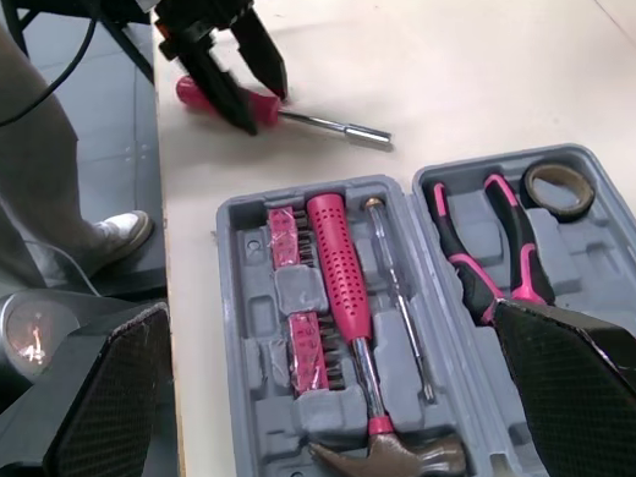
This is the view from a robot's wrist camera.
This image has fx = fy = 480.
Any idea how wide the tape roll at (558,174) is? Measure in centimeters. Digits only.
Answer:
4.3
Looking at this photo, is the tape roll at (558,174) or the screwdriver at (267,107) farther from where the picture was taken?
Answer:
screwdriver
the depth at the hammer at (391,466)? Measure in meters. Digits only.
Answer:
0.228
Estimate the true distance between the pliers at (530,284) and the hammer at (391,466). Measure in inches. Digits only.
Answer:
5.0
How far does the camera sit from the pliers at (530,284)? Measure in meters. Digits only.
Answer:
0.265
